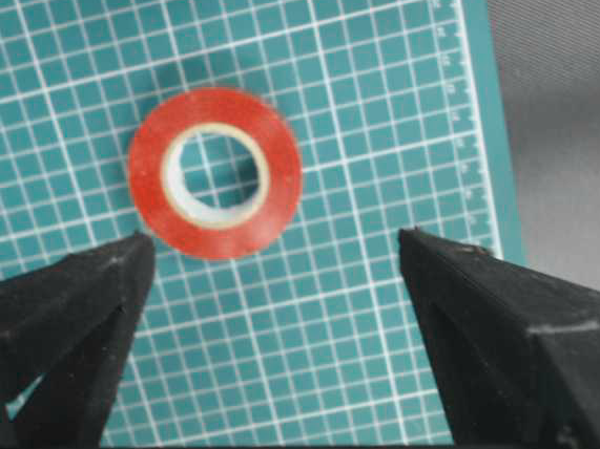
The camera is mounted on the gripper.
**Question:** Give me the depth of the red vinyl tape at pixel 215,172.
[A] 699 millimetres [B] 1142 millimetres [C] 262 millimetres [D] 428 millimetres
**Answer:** C

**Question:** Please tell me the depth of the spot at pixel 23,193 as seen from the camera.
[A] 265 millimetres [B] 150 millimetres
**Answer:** A

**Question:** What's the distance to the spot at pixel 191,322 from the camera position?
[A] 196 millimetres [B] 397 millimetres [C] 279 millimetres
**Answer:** C

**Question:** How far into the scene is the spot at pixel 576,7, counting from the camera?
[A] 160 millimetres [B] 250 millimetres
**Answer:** B

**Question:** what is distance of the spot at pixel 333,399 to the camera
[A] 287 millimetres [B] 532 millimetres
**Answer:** A

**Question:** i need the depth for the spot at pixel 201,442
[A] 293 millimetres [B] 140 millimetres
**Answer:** A

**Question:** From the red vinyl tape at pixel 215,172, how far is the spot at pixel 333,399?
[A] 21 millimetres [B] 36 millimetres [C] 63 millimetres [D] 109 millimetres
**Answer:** D

